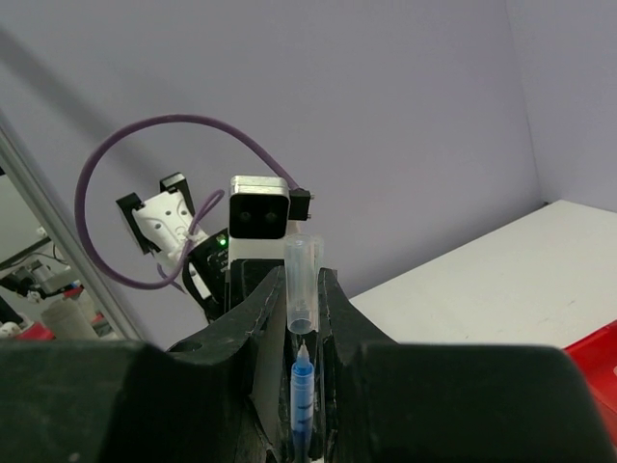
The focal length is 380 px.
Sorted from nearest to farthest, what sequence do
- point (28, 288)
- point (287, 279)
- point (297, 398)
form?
point (287, 279)
point (297, 398)
point (28, 288)

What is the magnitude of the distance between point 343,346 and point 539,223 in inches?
35.71

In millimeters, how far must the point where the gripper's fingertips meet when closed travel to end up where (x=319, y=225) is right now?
682

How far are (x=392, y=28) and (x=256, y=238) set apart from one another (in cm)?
66.0

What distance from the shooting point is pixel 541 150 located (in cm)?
89.8

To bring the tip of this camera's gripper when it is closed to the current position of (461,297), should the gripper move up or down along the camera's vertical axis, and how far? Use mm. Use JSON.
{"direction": "down", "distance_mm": 109}

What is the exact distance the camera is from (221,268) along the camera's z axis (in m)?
0.323

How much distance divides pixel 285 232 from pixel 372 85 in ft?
1.947

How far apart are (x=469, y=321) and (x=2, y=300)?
137.0 cm

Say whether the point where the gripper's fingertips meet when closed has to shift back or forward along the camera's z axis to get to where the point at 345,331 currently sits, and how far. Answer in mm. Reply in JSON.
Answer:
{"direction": "back", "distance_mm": 64}

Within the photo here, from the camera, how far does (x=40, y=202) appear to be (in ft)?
2.178

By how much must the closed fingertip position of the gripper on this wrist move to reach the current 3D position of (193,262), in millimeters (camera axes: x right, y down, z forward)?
(-102, 11, 182)

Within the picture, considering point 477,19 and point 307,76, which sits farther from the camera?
point 477,19

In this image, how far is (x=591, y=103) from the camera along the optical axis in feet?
2.362

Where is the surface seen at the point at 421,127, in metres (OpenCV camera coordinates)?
(0.230, -0.222, 0.829)

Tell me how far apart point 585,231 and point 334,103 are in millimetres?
566

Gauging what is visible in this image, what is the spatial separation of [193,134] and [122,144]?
127 millimetres

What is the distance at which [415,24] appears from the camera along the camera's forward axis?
0.767 metres

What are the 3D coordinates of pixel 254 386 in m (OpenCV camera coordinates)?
(-0.012, 0.030, 0.072)

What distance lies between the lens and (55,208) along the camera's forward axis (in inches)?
26.89

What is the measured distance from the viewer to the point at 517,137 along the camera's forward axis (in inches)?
35.27

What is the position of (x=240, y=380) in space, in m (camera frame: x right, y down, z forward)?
(-0.012, 0.025, 0.061)

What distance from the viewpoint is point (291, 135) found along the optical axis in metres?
0.761

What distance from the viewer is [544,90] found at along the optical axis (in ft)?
2.667

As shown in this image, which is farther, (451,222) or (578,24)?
(451,222)

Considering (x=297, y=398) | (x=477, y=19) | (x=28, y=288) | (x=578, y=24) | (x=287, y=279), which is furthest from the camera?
(x=28, y=288)
